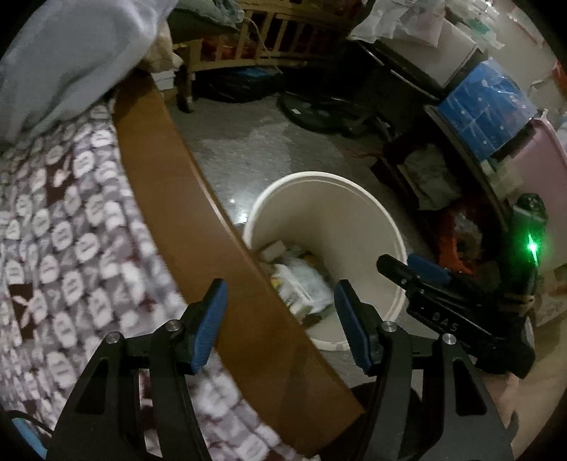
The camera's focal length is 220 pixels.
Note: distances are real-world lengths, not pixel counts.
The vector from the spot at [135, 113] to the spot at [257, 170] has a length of twenty-three inches.
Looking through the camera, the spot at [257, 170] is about thirty inches away.
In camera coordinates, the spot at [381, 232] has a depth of fourteen inches.
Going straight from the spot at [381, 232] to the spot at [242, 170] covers twenty-two inches.
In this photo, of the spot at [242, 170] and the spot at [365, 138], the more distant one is the spot at [365, 138].
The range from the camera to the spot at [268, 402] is five inches.
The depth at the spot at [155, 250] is five inches.
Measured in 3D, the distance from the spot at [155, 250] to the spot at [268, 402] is five inches.
